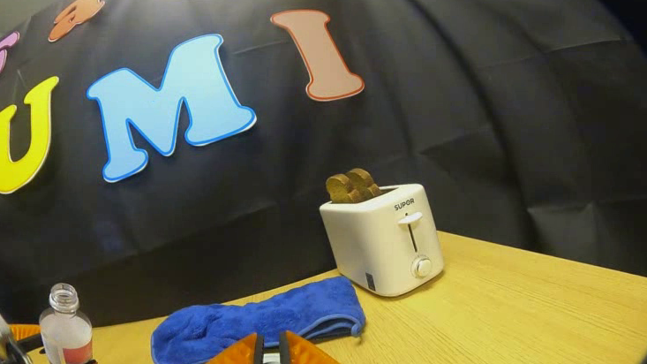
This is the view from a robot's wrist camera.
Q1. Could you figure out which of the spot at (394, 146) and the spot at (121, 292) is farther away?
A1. The spot at (394, 146).

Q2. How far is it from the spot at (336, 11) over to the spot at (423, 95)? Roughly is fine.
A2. Roughly 15 in.

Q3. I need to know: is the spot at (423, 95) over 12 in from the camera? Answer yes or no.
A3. Yes.

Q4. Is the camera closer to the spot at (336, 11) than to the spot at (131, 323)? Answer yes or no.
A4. No.

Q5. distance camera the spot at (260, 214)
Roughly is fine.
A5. Roughly 22 in.

